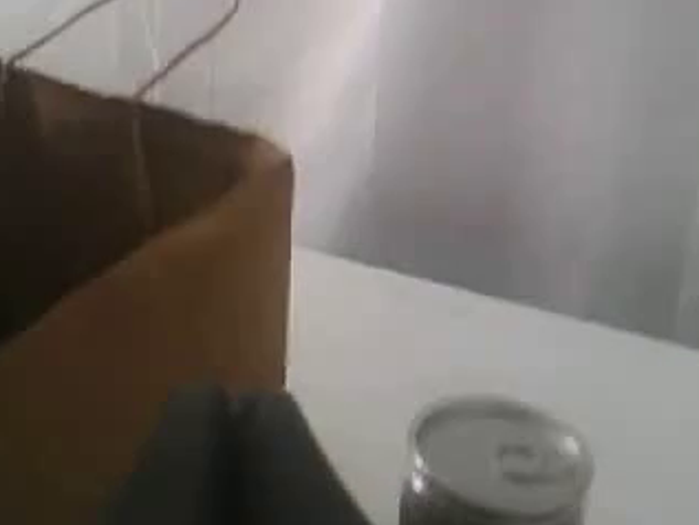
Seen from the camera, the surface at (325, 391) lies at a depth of seventy centimetres.
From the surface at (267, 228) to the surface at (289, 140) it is fifty-six centimetres.
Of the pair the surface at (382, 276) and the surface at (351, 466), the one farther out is the surface at (382, 276).
